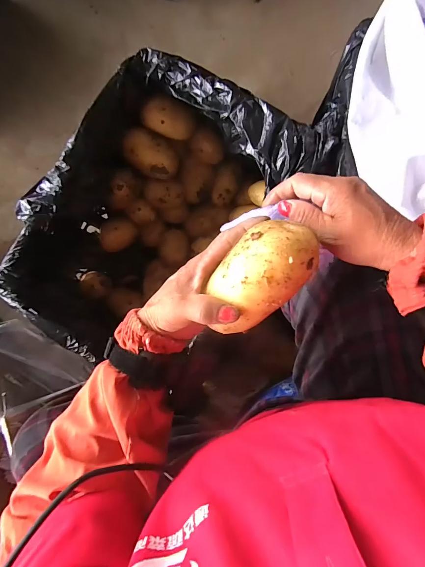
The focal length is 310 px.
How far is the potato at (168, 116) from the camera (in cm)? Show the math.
Edges: (143, 106), (194, 130)
True span ≈ 10.7 cm
Apparent span = √((194 - 143)² + (130 - 106)²) = 56 px
Depth = focal length × true span / apparent span = 310 × 10.7 / 56 = 59.2 cm
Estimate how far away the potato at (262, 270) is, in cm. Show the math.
Edges: (305, 227), (211, 329)
True span ≈ 10.7 cm
Apparent span = √((305 - 211)² + (329 - 227)²) = 139 px
Depth = focal length × true span / apparent span = 310 × 10.7 / 139 = 23.9 cm
